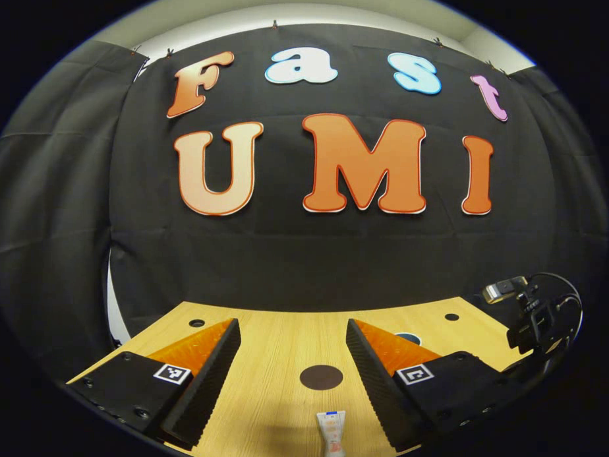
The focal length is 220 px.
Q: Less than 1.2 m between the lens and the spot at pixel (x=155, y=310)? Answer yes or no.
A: Yes.
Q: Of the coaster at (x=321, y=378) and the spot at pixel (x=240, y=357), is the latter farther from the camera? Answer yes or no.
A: Yes.
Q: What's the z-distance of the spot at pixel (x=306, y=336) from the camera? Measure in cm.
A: 53.9 cm.
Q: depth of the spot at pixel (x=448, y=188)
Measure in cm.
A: 55.0 cm.
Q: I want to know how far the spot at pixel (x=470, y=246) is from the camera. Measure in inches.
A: 23.7 in.
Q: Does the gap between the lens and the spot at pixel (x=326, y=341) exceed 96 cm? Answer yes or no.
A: No.
